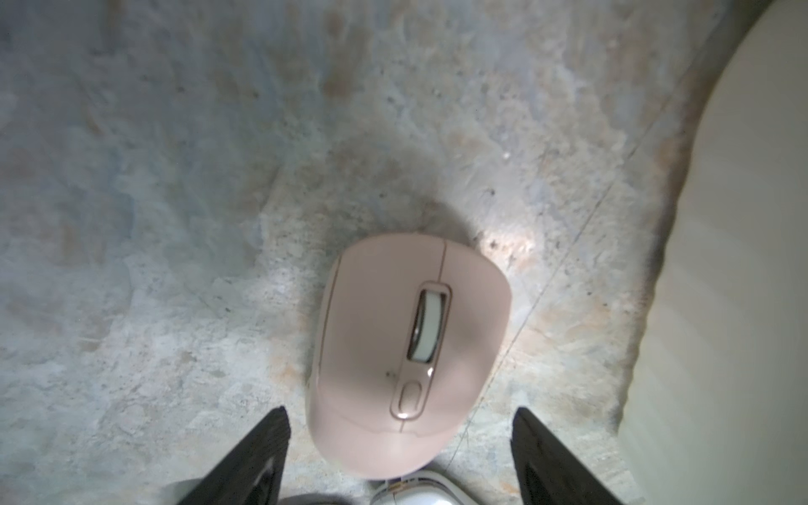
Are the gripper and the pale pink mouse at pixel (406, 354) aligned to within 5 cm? Yes.
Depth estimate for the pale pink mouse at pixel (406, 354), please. Maybe 8.4 cm.
